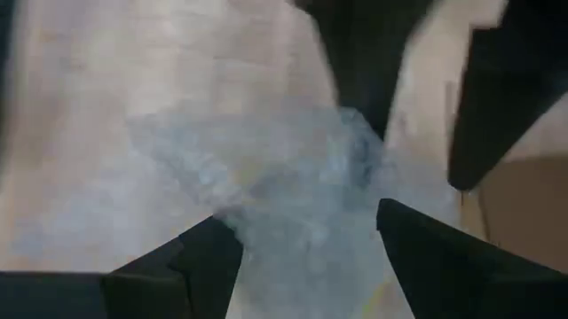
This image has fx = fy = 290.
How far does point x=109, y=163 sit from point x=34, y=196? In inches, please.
around 1.9 inches
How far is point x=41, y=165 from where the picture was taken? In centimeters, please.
around 19.0 centimeters
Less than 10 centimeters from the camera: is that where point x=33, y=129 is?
no
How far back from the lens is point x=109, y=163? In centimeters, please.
around 20.1 centimeters
